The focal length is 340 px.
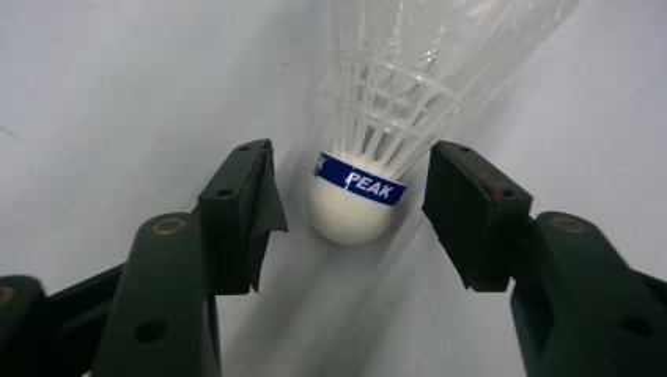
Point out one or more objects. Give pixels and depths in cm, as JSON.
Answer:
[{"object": "shuttlecock", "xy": [370, 157], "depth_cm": 8.4}]

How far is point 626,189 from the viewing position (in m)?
0.121

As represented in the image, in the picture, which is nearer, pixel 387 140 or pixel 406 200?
pixel 387 140

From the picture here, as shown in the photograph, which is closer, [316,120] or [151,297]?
[151,297]

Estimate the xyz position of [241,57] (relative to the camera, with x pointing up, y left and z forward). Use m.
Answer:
(0.043, 0.030, 0.112)

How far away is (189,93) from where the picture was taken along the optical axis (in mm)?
109

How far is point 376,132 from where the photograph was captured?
0.082 metres

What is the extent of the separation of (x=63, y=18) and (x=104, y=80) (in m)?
0.024

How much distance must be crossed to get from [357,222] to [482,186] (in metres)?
0.032

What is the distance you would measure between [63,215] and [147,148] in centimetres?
3.1

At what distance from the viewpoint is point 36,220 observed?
0.101m

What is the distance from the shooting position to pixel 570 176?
120 mm

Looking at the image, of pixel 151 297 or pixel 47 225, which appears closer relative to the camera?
pixel 151 297

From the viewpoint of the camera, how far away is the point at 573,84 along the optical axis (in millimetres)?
123

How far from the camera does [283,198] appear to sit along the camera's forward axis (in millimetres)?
109

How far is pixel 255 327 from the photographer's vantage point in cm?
10.5

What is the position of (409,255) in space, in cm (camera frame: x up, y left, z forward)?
(-2.2, -2.5, 11.2)

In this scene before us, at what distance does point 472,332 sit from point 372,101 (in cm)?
8.3
